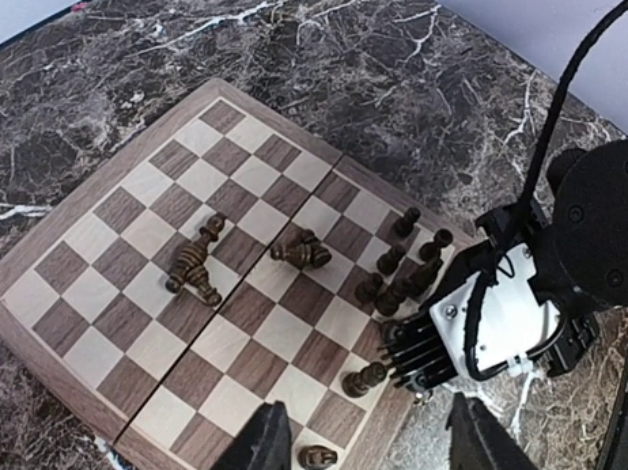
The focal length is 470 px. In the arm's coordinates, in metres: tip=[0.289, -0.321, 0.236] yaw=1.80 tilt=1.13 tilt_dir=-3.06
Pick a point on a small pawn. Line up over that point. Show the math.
Small pawn: pixel (360, 382)
Spot straight below the gripper: (264, 466)
Offset right in the image ≈ 0.049 m
Offset up in the image ≈ 0.053 m
Image right, in the arm's axes = (cos(yaw), sin(yaw)) = (cos(1.80), sin(1.80)) = (-0.227, 0.974)
Image up, in the arm's axes = (-sin(yaw), cos(yaw)) = (-0.974, -0.227)
Move = offset right * image right + offset up * image up = 0.049 * (-0.227, 0.974) + 0.053 * (-0.974, -0.227) = (-0.063, 0.036) m
New position = tip + move = (0.289, -0.321) + (-0.063, 0.036) = (0.226, -0.285) m
Length of the move = sqrt((-0.063)^2 + 0.036^2) = 0.073 m
Lined up already (within 0.02 m)? 0.073 >= 0.02, so no
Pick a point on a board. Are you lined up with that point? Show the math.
Board: pixel (167, 372)
Spot straight below the gripper: (264, 466)
Offset right in the image ≈ -0.067 m
Offset up in the image ≈ 0.050 m
Image right, in the arm's axes = (cos(yaw), sin(yaw)) = (cos(1.80), sin(1.80)) = (-0.227, 0.974)
Image up, in the arm's axes = (-sin(yaw), cos(yaw)) = (-0.974, -0.227)
Move = offset right * image right + offset up * image up = -0.067 * (-0.227, 0.974) + 0.050 * (-0.974, -0.227) = (-0.033, -0.077) m
New position = tip + move = (0.289, -0.321) + (-0.033, -0.077) = (0.256, -0.398) m
Length of the move = sqrt((-0.033)^2 + (-0.077)^2) = 0.084 m
Lined up (within 0.02 m)? 0.084 >= 0.02, so no
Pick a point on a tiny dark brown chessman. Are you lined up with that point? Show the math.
Tiny dark brown chessman: pixel (403, 227)
Spot straight below the gripper: (264, 466)
Offset right in the image ≈ 0.088 m
Offset up in the image ≈ 0.181 m
Image right, in the arm's axes = (cos(yaw), sin(yaw)) = (cos(1.80), sin(1.80)) = (-0.227, 0.974)
Image up, in the arm's axes = (-sin(yaw), cos(yaw)) = (-0.974, -0.227)
Move = offset right * image right + offset up * image up = 0.088 * (-0.227, 0.974) + 0.181 * (-0.974, -0.227) = (-0.196, 0.045) m
New position = tip + move = (0.289, -0.321) + (-0.196, 0.045) = (0.093, -0.276) m
Length of the move = sqrt((-0.196)^2 + 0.045^2) = 0.201 m
Lined up (within 0.02 m)? 0.201 >= 0.02, so no
